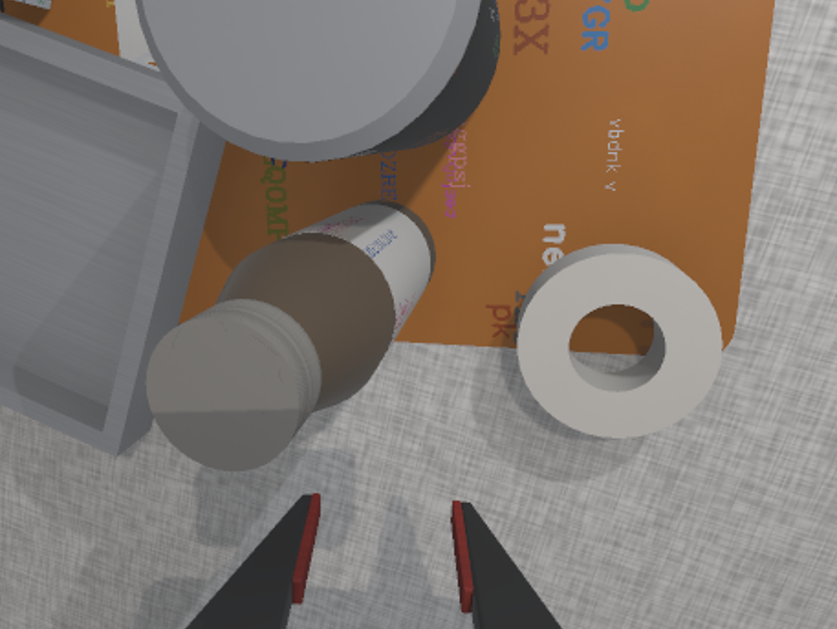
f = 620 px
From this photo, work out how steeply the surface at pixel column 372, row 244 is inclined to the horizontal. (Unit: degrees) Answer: 90°
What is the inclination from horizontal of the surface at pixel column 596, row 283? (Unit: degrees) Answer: 0°
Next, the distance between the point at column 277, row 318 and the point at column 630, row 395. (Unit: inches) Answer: 5.9 inches
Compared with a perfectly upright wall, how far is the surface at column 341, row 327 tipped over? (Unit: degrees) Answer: 17°
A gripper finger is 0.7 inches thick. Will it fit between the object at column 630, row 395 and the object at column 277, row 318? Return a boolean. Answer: true
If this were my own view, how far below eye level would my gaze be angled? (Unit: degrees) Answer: 72°
